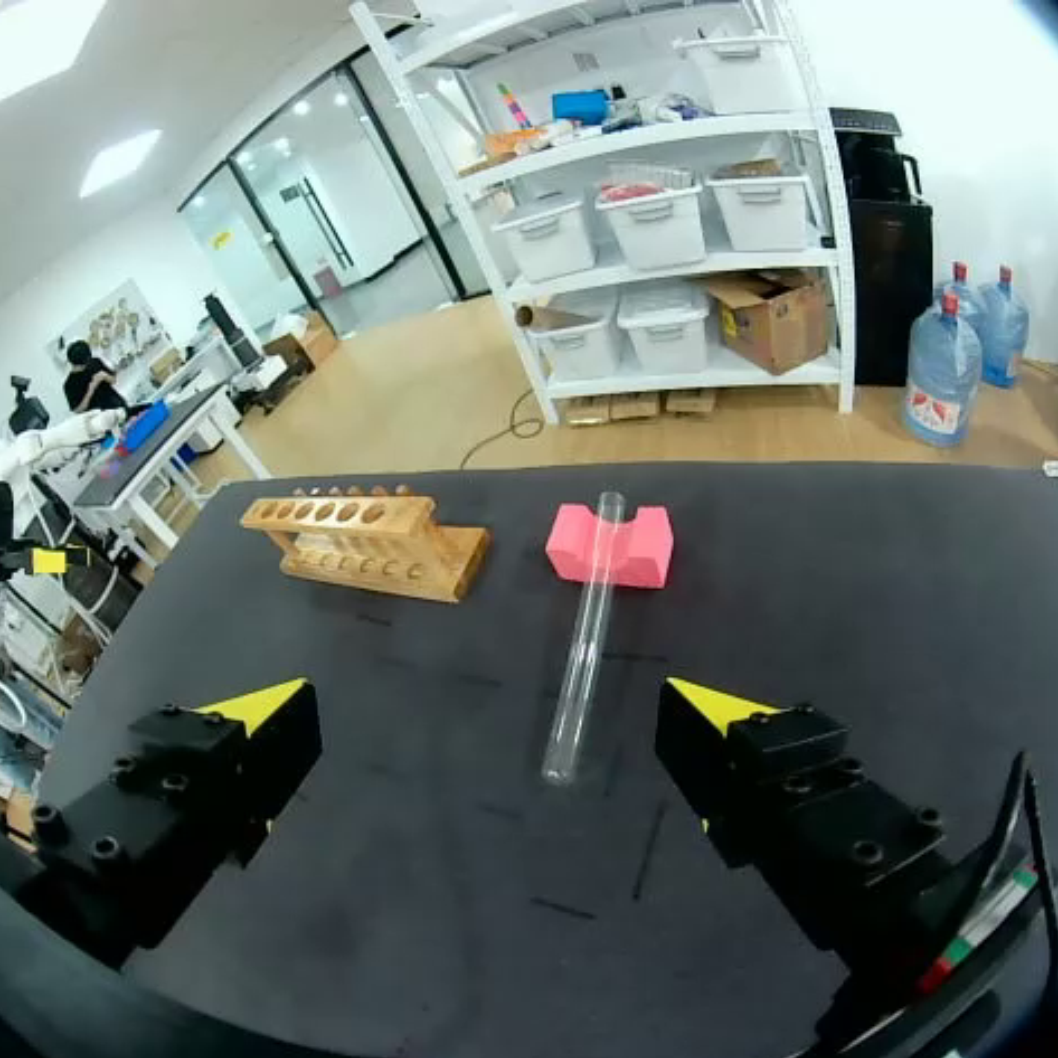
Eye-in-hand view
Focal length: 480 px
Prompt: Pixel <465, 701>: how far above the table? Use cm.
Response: 0.0 centimetres

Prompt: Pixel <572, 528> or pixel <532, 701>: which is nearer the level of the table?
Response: pixel <532, 701>

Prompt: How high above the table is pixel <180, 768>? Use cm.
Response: 23.0 centimetres

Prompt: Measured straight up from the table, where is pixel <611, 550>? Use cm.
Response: 2.9 centimetres

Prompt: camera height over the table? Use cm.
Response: 27.6 centimetres

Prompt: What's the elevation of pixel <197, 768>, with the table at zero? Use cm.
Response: 22.9 centimetres

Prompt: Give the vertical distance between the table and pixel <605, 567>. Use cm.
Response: 2.2 centimetres

